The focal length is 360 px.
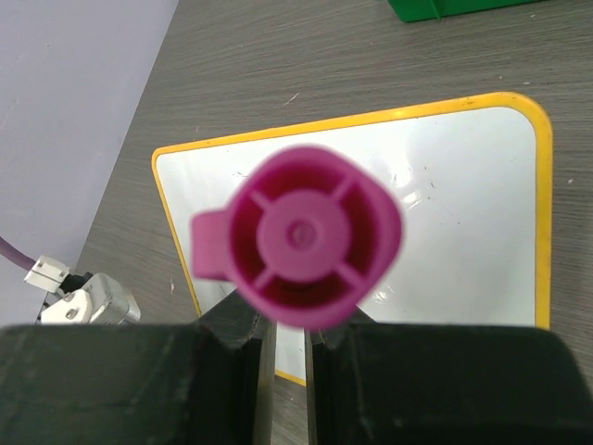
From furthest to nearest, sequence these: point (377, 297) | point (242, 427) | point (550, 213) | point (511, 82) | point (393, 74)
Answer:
1. point (393, 74)
2. point (511, 82)
3. point (377, 297)
4. point (550, 213)
5. point (242, 427)

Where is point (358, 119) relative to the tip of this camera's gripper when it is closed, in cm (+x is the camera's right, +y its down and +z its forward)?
(3.4, -7.2, 4.0)

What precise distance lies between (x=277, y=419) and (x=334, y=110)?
0.32 m

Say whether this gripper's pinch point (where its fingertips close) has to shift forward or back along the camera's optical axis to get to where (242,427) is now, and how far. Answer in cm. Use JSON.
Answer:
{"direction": "back", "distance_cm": 8.4}

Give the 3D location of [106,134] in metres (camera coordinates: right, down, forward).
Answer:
(-0.396, -0.180, 0.743)

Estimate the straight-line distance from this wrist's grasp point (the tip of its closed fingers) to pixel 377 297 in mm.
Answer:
95

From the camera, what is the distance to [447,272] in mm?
190

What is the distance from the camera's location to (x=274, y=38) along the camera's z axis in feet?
1.67

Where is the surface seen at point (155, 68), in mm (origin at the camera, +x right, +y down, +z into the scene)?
(-288, -310, 726)

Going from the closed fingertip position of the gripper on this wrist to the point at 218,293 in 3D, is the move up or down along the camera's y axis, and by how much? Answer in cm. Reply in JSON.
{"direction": "down", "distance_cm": 4.8}

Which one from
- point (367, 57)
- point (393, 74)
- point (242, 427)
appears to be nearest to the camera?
point (242, 427)

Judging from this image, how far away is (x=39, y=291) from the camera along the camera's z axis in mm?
706

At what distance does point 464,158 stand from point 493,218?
0.03m

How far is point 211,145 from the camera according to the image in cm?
27.1

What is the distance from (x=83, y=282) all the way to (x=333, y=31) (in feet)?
1.28

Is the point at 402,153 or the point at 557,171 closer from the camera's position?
the point at 402,153

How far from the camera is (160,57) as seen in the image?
2.379 ft

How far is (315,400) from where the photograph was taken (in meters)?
0.06

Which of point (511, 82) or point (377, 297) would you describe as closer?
point (377, 297)

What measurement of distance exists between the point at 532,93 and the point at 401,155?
0.18m

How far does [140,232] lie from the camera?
1.898 feet

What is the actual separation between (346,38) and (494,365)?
0.45 metres

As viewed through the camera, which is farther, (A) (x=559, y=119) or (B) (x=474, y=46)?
(B) (x=474, y=46)

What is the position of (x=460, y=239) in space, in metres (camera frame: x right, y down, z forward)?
(0.080, 0.009, 0.179)

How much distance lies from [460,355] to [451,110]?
5.85 inches

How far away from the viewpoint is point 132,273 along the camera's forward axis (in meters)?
0.56

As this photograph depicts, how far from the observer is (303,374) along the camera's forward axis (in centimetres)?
30.3
